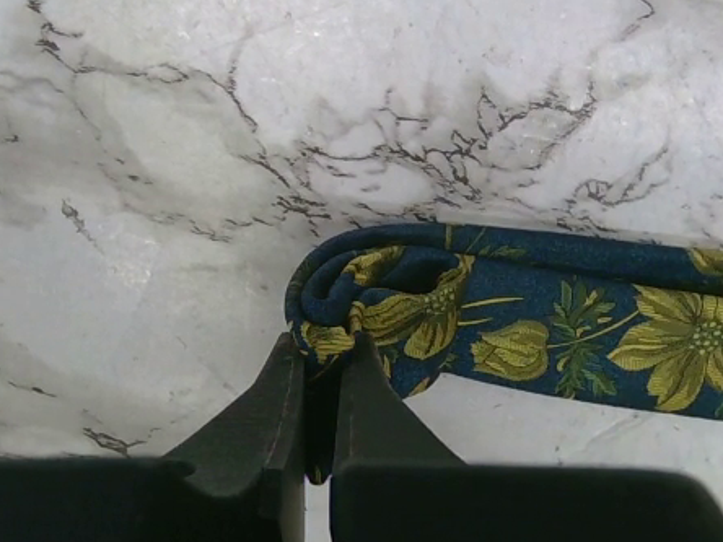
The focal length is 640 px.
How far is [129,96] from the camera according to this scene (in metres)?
0.167

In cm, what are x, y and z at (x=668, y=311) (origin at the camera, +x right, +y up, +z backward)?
(8.3, -1.1, -17.1)

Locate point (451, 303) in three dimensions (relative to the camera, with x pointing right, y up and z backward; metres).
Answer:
(0.023, -0.008, -0.164)

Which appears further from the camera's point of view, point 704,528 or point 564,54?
point 564,54

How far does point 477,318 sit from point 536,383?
0.026 metres

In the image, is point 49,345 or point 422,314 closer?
point 422,314

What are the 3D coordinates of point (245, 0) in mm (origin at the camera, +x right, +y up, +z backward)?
(-30, 69, -162)

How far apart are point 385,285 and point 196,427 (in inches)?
2.94

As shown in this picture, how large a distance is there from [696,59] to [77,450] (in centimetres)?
20.6

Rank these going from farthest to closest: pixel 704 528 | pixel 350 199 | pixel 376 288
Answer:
pixel 350 199 > pixel 376 288 > pixel 704 528

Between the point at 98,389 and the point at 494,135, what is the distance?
5.26 inches

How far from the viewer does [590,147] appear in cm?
17.0

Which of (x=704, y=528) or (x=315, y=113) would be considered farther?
(x=315, y=113)

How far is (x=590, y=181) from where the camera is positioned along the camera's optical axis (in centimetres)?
17.2

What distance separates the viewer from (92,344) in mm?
183

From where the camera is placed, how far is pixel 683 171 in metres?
0.172

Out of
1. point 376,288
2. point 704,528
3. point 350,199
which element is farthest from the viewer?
point 350,199

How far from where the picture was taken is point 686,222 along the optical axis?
175 mm

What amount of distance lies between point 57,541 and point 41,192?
6.37 inches

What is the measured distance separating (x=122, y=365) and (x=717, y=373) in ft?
0.547

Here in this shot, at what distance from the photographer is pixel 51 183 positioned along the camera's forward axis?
0.172 meters

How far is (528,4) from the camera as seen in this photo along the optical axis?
0.162 meters

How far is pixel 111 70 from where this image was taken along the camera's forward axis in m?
0.165
